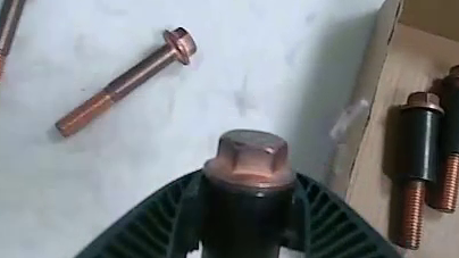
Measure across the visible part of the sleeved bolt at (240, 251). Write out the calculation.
Real size ≈ 1.9 cm
Edges: (202, 249), (279, 253)
Size in the image = √((279 − 202)² + (253 − 249)²) = 77 px
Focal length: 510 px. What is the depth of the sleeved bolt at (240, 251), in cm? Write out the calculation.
Distance = focal length × real size ÷ size in the image = 510 × 1.9 ÷ 77 = 12.6 cm
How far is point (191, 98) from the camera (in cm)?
25.0
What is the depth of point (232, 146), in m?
0.122
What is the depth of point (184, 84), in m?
0.253
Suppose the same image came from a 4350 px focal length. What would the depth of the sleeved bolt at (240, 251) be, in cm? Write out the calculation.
Distance = focal length × real size ÷ size in the image = 4350 × 1.9 ÷ 77 = 107.3 cm
